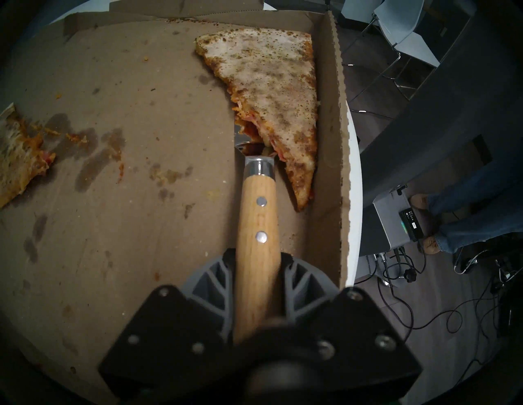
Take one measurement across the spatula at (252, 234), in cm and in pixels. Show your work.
Actual span ≈ 2.4 cm
Edges: (237, 234), (279, 234)
Span in pixels = 279 - 237 = 42 px
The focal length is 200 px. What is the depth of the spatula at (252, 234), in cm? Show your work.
Depth = focal length · actual span / span in pixels = 200 · 2.4 / 42 = 11.4 cm
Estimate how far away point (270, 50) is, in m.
0.203
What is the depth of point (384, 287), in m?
0.850
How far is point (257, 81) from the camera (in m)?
0.177
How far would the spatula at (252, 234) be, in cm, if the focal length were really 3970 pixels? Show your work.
Depth = focal length · actual span / span in pixels = 3970 · 2.4 / 42 = 226.9 cm
